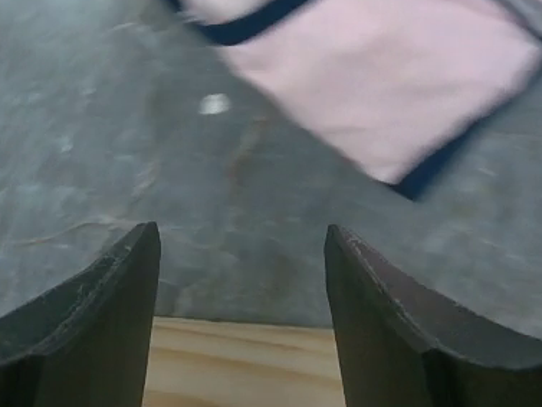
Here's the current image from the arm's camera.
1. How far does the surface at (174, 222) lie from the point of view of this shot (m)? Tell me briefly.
0.201m, roughly.
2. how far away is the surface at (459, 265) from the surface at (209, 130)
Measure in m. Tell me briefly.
Best guess: 0.114m.
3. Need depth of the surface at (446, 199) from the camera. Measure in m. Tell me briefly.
About 0.210m.
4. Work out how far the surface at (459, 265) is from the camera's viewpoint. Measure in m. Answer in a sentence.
It's about 0.226m away.
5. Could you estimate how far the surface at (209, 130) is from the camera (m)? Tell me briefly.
0.186m, roughly.
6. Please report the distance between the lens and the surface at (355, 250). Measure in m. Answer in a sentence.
It's 0.122m away.
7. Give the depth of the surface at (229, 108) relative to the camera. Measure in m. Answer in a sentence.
I'd estimate 0.183m.
